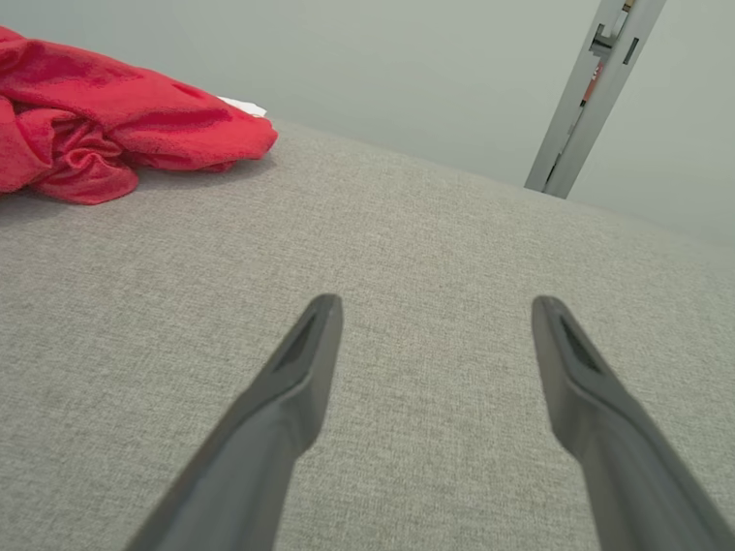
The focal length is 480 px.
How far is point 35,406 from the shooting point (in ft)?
0.604

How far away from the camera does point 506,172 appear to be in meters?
0.729

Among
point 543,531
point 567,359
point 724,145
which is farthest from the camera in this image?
point 724,145

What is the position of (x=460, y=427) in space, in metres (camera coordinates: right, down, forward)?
(0.041, 0.067, 0.202)

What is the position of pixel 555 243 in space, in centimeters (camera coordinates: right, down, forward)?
(14.3, -2.5, 34.6)

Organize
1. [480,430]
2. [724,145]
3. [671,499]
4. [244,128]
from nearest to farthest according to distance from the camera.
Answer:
1. [671,499]
2. [480,430]
3. [244,128]
4. [724,145]

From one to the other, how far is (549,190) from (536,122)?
11.7 cm

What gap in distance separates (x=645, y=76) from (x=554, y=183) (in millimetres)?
194

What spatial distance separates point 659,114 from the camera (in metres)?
0.647

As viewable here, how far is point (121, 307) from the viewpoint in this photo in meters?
0.225

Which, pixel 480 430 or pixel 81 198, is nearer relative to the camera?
pixel 480 430

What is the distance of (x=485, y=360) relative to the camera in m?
0.234

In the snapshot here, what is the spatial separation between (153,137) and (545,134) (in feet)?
1.894

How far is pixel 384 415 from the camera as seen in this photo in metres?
0.202

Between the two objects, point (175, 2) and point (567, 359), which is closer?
point (567, 359)

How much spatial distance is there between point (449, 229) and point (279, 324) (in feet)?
0.493

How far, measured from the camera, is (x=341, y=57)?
2.213 ft

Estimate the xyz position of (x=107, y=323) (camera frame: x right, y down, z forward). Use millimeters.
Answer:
(-113, 21, 217)

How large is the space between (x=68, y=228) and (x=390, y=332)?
0.178m

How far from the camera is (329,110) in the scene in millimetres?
718

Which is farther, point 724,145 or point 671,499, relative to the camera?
point 724,145

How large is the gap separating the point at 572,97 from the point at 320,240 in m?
0.545

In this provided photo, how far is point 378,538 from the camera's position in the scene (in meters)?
0.166
